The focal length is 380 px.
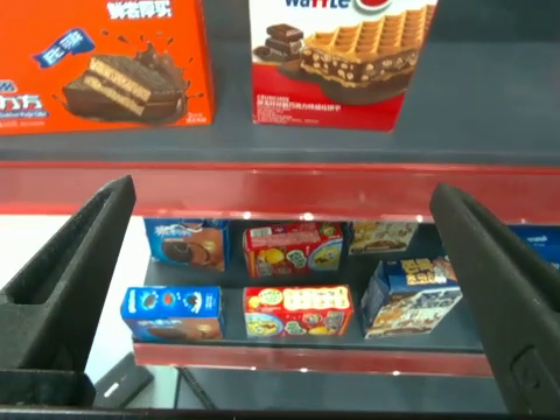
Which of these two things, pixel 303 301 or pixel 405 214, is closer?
pixel 405 214

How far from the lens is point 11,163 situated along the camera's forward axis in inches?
9.65

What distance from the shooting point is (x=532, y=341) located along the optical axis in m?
0.083

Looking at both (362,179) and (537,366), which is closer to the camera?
(537,366)

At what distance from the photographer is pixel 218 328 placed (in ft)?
1.724

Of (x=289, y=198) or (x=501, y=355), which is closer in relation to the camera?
(x=501, y=355)

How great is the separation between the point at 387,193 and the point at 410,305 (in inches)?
11.67

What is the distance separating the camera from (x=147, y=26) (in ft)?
0.658

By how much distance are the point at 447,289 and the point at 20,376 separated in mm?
497

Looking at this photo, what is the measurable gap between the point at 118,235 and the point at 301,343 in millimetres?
486

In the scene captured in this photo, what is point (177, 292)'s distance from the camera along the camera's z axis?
52.3 centimetres

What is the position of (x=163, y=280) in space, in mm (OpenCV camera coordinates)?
(-188, 114, 609)

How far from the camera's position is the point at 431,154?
0.851 ft

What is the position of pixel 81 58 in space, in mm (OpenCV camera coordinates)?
(-115, -87, 213)

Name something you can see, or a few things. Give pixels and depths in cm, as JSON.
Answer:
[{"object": "orange box", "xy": [70, 64], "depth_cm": 21.6}, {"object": "wafer box", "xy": [333, 64], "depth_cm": 22.7}]

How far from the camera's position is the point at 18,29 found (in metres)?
0.194

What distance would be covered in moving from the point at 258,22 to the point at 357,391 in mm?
832

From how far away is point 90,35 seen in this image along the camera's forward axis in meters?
0.202
